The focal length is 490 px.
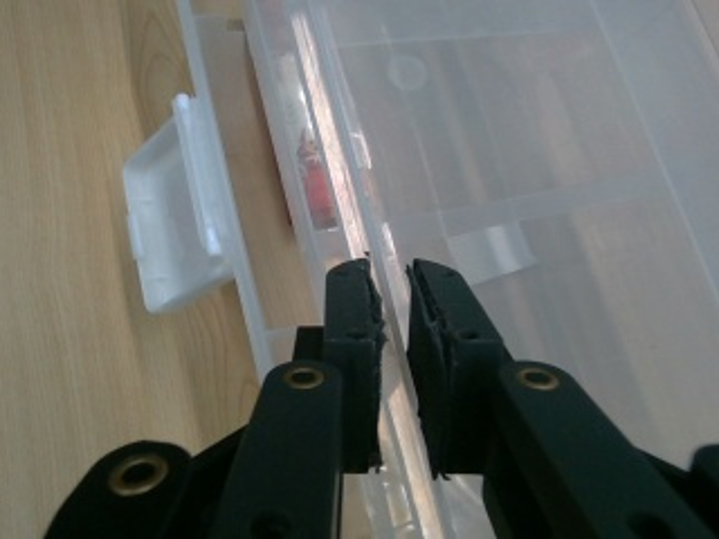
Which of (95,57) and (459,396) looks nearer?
(459,396)

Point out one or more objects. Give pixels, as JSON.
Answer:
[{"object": "red packet", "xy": [313, 178]}]

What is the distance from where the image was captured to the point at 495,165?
19.4 cm

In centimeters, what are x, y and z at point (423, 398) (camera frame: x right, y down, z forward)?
(1.1, 2.3, 8.6)

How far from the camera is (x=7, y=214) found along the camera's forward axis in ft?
0.768

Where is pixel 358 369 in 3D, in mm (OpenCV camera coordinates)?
(0, 16, 78)

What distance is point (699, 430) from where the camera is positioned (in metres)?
0.188

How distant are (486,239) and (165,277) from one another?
12.4 centimetres

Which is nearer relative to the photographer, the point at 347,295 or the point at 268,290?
the point at 347,295

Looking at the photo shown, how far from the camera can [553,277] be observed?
19.1cm

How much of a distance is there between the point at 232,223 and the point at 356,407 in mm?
99

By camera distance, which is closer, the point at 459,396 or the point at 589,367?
the point at 459,396

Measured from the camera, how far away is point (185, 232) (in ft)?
0.593

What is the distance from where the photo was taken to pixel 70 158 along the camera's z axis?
0.250m

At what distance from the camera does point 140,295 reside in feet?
0.781

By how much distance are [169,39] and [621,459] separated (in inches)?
12.31

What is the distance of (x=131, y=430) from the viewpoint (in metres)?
0.220

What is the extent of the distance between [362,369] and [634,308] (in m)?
0.160
